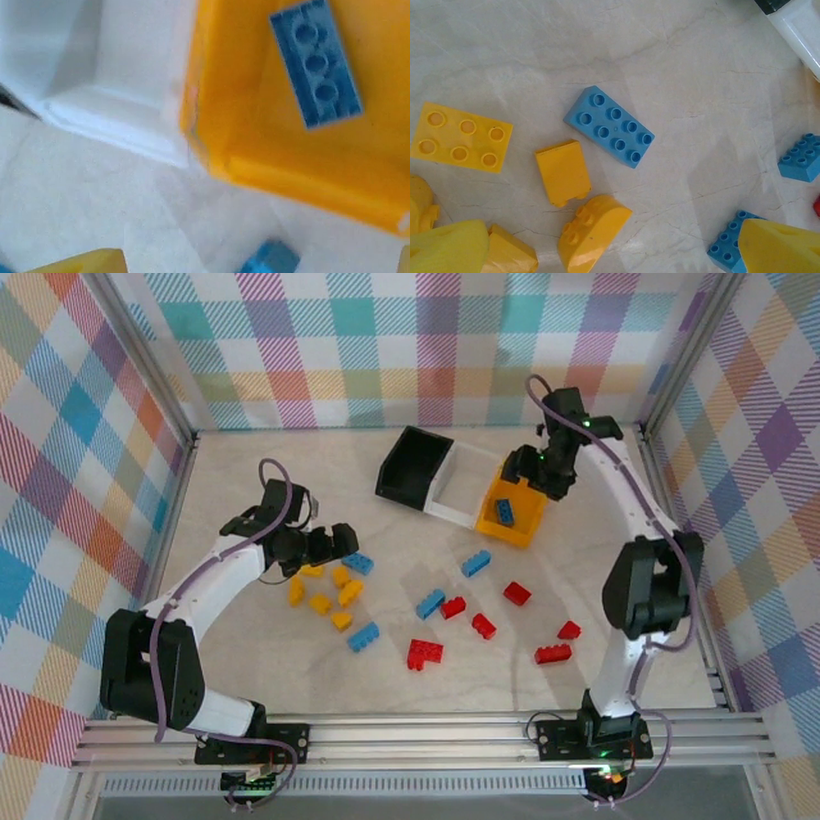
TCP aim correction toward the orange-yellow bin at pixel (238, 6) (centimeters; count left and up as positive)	1.0, 2.6
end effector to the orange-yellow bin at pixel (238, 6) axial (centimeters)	12.9
